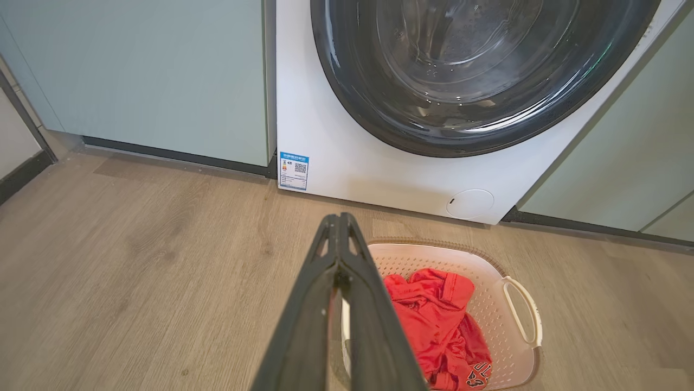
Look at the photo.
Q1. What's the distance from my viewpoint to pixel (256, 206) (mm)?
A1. About 671 mm.

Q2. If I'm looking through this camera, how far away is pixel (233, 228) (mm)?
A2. About 614 mm.

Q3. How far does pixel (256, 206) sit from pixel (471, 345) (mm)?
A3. About 547 mm.

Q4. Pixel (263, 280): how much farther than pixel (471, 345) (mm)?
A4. About 75 mm.

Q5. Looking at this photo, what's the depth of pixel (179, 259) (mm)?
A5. About 542 mm.

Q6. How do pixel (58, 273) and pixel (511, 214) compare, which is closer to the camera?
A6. Pixel (58, 273).

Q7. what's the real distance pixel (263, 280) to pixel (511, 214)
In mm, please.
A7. About 660 mm.

